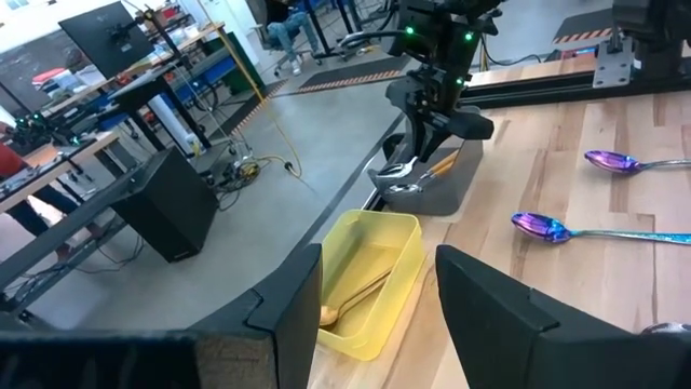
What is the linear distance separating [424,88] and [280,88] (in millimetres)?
4331

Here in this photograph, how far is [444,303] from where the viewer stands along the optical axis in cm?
9.6

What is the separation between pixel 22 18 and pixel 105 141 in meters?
2.522

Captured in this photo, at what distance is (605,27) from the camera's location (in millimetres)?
2401

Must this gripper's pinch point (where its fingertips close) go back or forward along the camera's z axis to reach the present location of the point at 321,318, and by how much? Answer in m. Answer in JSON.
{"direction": "forward", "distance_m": 0.333}

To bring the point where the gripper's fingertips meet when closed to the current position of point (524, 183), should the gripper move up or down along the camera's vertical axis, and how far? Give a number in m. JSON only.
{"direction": "up", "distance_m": 0.041}

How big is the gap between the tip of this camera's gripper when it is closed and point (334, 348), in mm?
331

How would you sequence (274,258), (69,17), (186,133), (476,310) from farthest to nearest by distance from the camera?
1. (186,133)
2. (69,17)
3. (274,258)
4. (476,310)

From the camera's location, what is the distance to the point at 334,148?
2739mm

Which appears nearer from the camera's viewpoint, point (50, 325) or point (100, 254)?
point (50, 325)

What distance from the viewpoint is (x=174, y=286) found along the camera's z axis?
7.041ft

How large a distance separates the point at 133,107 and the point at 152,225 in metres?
1.198

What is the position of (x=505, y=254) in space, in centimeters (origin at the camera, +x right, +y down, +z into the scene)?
(19.8, 7.1, 43.9)

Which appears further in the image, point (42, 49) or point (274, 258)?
point (42, 49)

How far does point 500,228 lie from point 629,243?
139 mm

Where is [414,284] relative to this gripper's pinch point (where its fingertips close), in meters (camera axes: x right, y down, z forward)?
(0.075, 0.095, 0.348)

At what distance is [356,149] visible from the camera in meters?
2.582

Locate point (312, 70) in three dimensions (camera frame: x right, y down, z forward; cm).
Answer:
(-46.7, -164.3, 452.1)

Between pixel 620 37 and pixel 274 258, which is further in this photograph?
pixel 274 258

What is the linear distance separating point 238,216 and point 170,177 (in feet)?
1.684

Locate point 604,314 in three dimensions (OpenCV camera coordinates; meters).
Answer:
(0.253, 0.116, 0.342)

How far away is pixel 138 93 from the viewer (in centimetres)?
277.8

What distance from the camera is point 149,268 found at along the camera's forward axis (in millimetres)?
2424

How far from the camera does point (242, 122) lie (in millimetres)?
4024

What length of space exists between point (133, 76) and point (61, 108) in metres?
0.640

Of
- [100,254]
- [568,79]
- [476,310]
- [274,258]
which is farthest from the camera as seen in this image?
[100,254]

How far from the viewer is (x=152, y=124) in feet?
10.855
